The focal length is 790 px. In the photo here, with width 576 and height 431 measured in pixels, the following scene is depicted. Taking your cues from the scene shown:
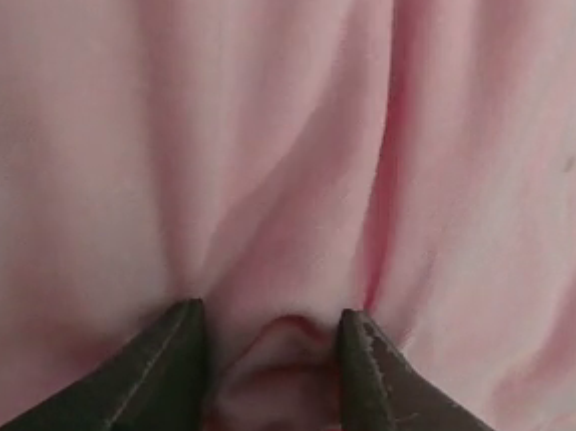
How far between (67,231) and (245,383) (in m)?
0.049

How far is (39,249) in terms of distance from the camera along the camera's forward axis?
0.133m

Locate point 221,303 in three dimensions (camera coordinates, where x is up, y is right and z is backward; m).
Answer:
(-0.017, -0.013, -0.154)

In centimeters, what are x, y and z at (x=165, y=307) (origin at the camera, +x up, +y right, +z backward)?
(-1.7, -2.3, -15.0)

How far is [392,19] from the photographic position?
155mm

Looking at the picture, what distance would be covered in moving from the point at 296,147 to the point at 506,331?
0.082 m

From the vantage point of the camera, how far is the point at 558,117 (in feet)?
0.624

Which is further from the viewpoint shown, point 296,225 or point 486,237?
point 486,237

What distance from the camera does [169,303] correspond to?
150 millimetres

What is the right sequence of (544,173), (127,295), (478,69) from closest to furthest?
(127,295), (478,69), (544,173)

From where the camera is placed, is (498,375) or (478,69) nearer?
(478,69)

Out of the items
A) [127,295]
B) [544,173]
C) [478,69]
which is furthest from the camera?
[544,173]

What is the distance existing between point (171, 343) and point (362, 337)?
3.0 cm

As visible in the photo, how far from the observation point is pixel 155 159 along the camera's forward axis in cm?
14.0

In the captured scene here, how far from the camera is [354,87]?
6.04 inches

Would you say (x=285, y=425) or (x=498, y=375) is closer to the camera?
(x=285, y=425)

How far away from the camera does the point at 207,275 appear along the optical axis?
0.501 ft

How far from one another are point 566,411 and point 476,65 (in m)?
0.110

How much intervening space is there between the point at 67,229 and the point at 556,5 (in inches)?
4.50

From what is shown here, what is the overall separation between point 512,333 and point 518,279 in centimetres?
1.5

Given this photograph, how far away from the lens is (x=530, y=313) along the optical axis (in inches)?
7.87

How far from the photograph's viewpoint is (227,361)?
157 millimetres

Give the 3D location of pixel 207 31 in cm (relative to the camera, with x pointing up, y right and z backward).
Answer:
(3.2, -1.4, -13.6)
